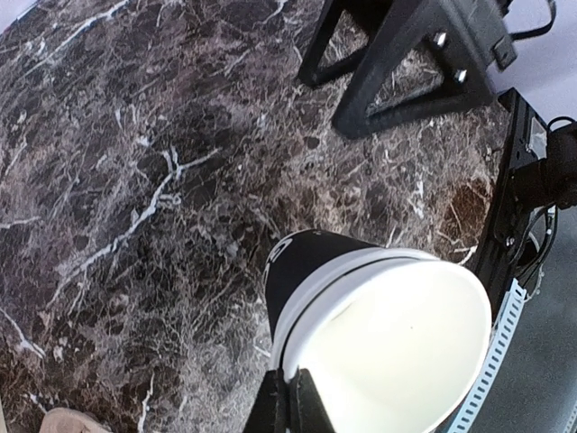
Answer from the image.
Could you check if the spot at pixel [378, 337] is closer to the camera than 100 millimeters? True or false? False
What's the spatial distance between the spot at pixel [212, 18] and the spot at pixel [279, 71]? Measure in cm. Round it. About 12 centimeters
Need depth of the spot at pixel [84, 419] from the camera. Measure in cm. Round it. About 18 centimeters
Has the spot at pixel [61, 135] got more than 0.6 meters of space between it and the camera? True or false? False
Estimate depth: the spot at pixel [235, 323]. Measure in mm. About 263 millimeters
